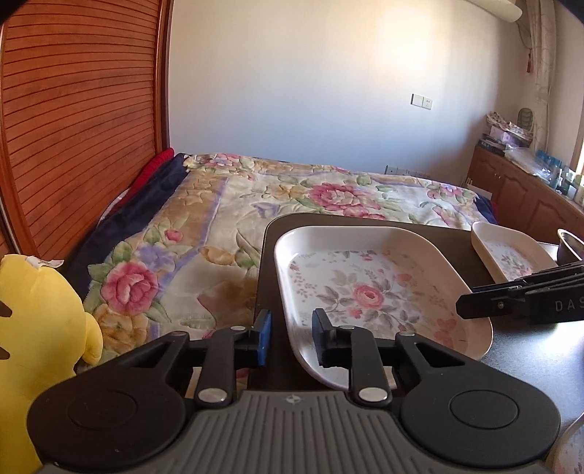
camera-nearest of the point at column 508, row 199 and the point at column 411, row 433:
point at column 411, row 433
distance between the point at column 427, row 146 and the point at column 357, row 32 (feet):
3
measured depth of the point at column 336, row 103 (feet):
5
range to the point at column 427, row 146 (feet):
6
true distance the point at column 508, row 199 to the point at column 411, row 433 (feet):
6
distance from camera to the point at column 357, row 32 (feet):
4
